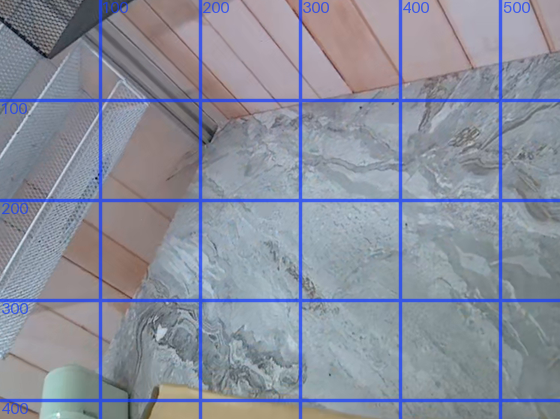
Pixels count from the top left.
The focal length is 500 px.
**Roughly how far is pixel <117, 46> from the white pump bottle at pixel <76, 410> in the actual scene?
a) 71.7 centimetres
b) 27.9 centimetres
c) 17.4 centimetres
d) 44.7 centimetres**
d)

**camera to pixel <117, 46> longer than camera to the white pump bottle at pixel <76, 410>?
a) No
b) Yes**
b)

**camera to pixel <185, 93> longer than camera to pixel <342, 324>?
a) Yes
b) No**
a)

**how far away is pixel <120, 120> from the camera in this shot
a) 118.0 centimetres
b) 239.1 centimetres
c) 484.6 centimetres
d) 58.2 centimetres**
d)

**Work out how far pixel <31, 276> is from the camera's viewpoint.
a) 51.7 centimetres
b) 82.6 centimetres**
a)

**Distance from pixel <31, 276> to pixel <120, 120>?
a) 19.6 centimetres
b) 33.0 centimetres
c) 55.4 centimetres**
a)

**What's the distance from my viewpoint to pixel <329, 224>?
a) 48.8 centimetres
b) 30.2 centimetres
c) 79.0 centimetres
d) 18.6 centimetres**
a)

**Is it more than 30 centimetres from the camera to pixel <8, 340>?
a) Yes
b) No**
a)

